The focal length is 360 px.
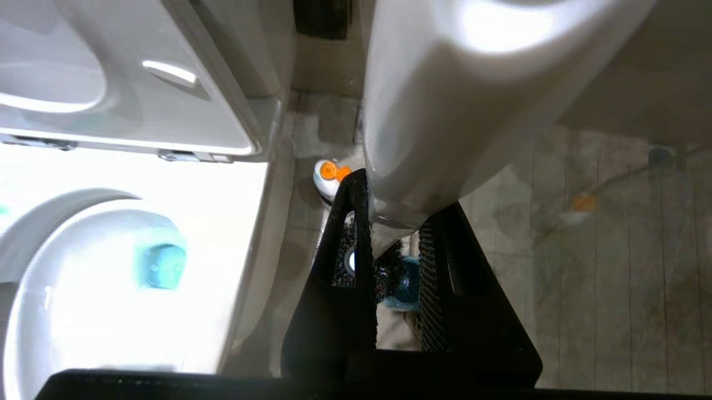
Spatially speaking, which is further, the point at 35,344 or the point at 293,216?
the point at 293,216

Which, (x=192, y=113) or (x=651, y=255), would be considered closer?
(x=192, y=113)

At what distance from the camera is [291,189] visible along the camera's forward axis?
90.2 cm

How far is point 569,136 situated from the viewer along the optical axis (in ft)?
3.05

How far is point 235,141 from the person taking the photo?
1.388 feet

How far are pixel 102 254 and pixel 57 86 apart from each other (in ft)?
1.04

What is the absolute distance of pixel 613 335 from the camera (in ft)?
2.67

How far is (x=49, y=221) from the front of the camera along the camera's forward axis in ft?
1.65

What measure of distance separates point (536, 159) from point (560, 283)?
307 millimetres

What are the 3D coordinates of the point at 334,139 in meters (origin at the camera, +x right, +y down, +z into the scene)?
(-0.064, -0.154, 0.943)

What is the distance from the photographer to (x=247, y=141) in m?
0.42

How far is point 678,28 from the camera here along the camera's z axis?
1.929 feet

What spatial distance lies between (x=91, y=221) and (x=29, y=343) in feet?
0.62

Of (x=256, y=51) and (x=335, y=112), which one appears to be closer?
(x=256, y=51)

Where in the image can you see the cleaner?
(329, 176)

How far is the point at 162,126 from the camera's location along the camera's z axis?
40.2 cm

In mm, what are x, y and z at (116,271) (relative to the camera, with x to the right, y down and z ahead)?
(-410, 125, 600)

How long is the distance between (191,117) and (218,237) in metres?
0.16
